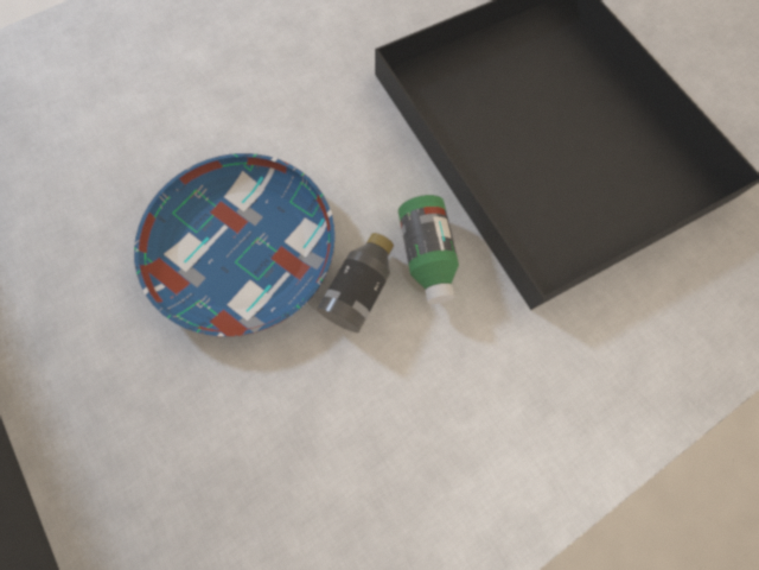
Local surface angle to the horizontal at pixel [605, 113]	0 degrees
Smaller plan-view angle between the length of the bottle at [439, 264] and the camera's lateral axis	81 degrees
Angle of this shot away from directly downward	19 degrees
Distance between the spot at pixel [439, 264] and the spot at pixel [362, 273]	0.083 m
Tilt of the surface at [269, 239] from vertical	90 degrees
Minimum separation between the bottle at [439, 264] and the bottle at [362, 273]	0.012 m
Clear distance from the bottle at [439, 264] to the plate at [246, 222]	0.076 m
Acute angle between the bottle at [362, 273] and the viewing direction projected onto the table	26 degrees
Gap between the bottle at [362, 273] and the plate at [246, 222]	0.010 m
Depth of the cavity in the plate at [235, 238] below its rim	0.027 m
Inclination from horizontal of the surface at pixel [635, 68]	90 degrees
